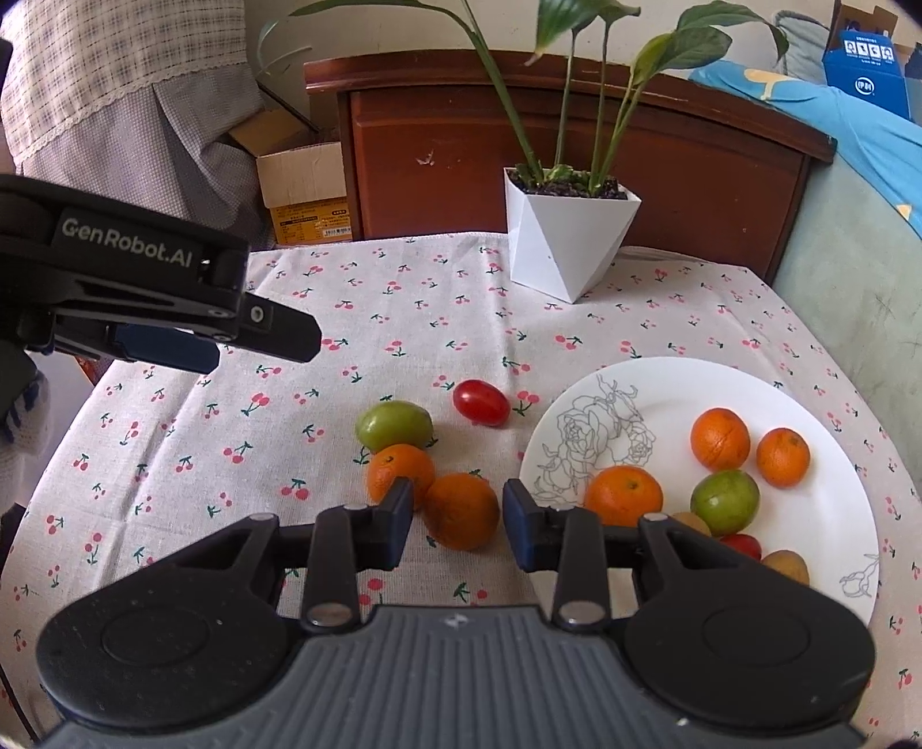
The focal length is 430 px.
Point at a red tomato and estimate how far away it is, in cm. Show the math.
Position in the image: (478, 401)
Edges: (454, 389), (508, 416)
Span in pixels = √((508 − 454)² + (416 − 389)²) = 60 px
Physical span ≈ 3.1 cm
Depth = focal length × physical span ÷ span in pixels = 430 × 3.1 ÷ 60 = 22.2 cm
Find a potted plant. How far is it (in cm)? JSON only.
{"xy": [568, 219], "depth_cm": 26.2}
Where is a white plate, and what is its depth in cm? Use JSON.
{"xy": [635, 412], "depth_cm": 21.4}
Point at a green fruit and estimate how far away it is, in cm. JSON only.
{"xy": [725, 500], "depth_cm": 14.9}
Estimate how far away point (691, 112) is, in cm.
25.8
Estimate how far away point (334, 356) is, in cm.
26.1
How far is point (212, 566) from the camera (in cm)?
6.8
